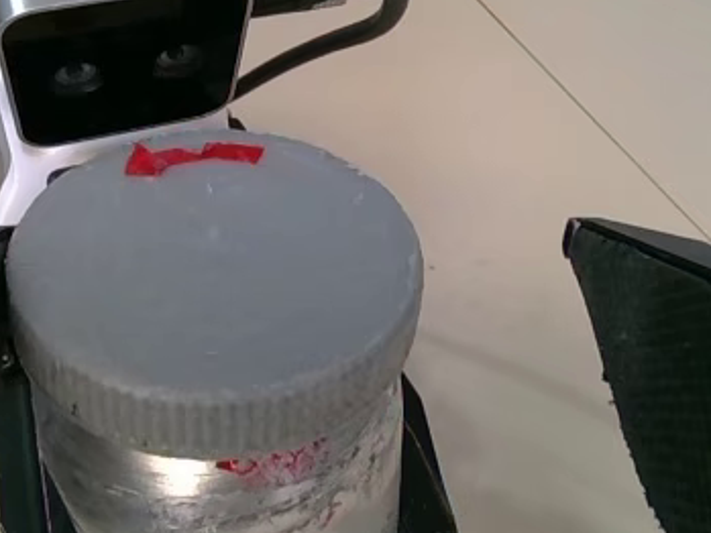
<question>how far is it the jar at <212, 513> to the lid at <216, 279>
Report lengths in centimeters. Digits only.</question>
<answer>2.4</answer>
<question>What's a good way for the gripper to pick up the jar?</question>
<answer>Grip it firmly around its sides and keep it upright, without twisting the lid loose.</answer>
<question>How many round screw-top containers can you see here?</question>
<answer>There is one round screw-top container.</answer>
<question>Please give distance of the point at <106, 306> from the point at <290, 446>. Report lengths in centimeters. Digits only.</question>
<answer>2.3</answer>
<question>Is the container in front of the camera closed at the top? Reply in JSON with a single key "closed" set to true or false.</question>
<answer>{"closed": true}</answer>
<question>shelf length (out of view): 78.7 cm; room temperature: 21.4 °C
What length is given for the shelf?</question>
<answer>78.7 cm</answer>
